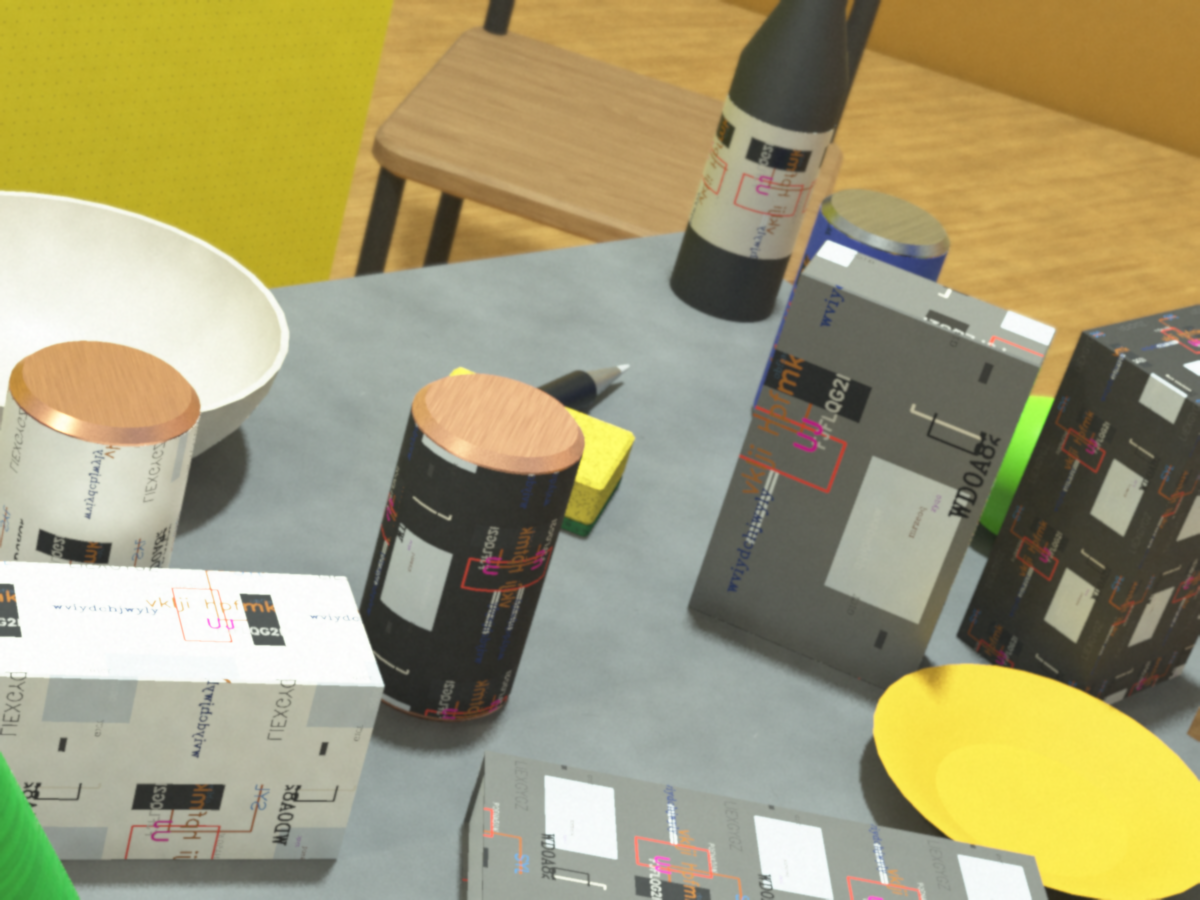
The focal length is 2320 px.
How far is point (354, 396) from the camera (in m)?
1.092
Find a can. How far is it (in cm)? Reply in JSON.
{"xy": [467, 543], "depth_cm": 84.8}
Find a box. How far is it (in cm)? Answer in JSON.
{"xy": [1104, 520], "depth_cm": 98.0}
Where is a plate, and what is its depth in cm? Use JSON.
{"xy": [1043, 779], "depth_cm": 96.2}
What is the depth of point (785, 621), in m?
0.997
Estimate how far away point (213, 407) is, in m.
0.929
